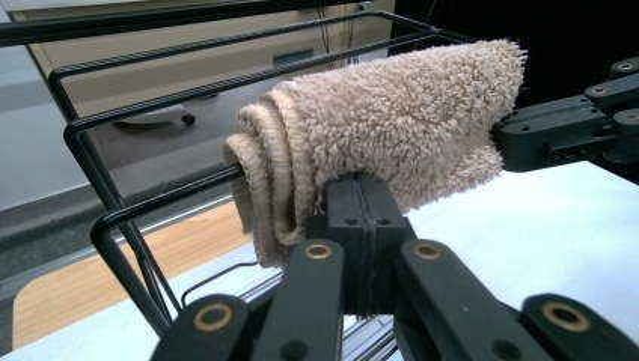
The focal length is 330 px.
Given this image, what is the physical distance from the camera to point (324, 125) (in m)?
0.119

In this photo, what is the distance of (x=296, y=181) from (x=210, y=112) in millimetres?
1856

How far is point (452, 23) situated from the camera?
4.494 ft

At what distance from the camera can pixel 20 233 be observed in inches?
45.07

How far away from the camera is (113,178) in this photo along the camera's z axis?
1.383 meters

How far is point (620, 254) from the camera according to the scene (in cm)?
40.7

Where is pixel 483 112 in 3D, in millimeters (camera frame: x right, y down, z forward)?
(72, -30, 144)

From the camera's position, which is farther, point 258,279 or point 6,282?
point 6,282

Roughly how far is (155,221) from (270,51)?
84.6cm

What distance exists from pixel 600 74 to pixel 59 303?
1.507 m

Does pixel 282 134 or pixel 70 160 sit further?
pixel 70 160

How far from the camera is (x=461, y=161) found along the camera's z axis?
0.150 m

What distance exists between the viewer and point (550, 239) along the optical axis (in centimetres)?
42.2

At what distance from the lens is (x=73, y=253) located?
109.3 centimetres

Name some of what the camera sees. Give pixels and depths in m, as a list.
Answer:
- rack [113, 218]: 0.078 m
- towel [392, 127]: 0.126 m

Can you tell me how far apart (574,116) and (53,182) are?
147.8 centimetres

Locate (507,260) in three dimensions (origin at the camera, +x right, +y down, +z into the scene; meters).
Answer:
(0.227, 0.098, 0.395)

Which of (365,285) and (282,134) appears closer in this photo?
(365,285)
